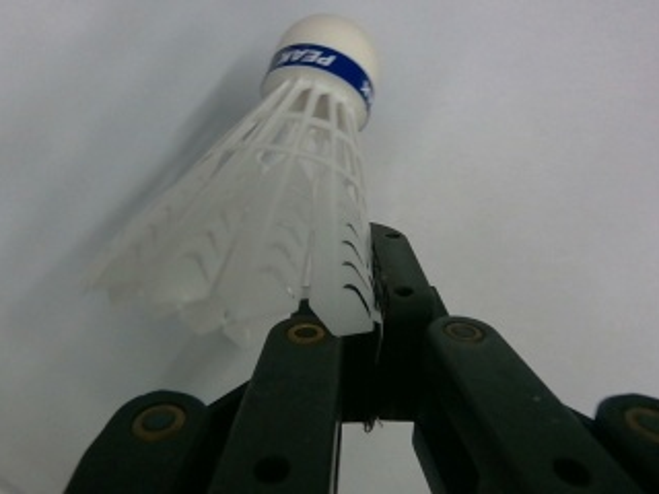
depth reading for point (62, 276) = 14.1 cm
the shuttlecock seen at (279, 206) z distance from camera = 10.0 cm
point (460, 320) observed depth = 7.9 cm
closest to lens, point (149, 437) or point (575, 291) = point (149, 437)
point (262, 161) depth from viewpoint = 10.0 cm
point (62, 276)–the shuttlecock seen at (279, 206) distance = 8.6 cm
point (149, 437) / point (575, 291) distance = 15.8 cm
